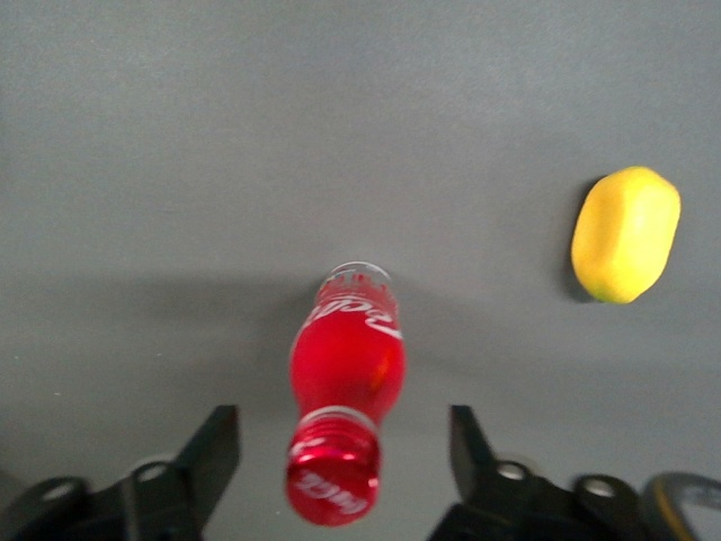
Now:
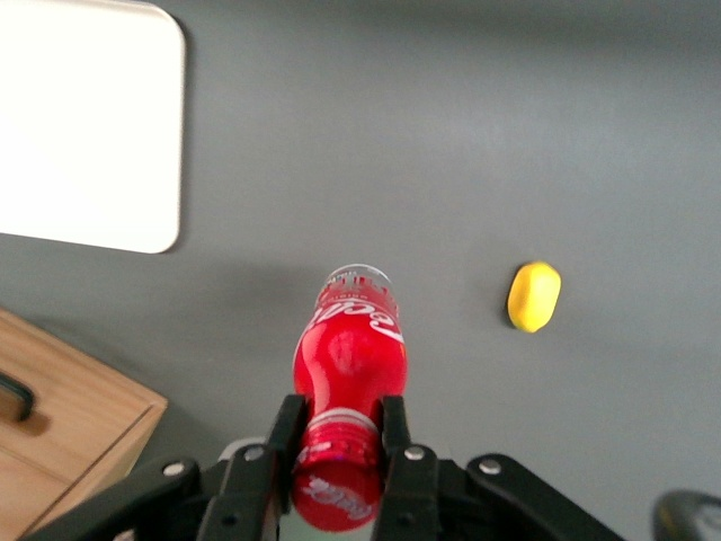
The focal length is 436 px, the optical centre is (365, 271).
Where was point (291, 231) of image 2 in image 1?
[159, 146]
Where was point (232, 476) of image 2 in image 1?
on the gripper
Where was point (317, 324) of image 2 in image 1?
moved
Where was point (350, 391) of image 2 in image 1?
moved
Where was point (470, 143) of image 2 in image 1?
out of view
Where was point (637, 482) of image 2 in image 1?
out of view
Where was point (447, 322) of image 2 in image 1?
[463, 299]
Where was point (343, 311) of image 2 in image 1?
moved
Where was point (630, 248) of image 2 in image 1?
out of view
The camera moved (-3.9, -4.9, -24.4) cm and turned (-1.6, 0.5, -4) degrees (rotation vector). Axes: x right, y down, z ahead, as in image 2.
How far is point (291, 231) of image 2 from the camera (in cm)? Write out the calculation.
Same point in image 1: (159, 146)
Lens distortion: small
Corrected for the turn = (159, 146) rotated by (1.6, -0.5, 4) degrees = (162, 118)
Shift in x = 162 − 291 = -129 px
Pixels from centre = 162 − 365 = -203 px
Depth = (focal length × move right − pixels from centre × move ahead) ÷ shift = (436 × (-3.9) − (-203) × (-24.4)) ÷ (-129) = (-1700.4 − 4953.2) ÷ (-129) = -6653.6 ÷ (-129) = 51.6 cm
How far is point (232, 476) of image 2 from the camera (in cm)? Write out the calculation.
Same point in image 1: it moves with the camera, so can't triangulate
Depth ≈ 9.9 cm
